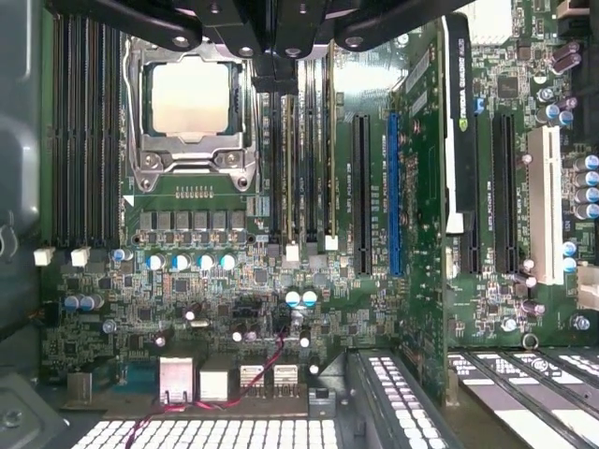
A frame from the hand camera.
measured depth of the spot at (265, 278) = 21.1 centimetres
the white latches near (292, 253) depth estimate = 19.4 centimetres
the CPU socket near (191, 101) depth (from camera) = 20.7 centimetres
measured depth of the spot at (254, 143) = 21.2 centimetres
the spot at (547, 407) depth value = 14.5 centimetres
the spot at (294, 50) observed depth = 11.6 centimetres
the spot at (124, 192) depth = 21.4 centimetres
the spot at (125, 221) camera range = 21.4 centimetres
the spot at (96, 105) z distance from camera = 21.1 centimetres
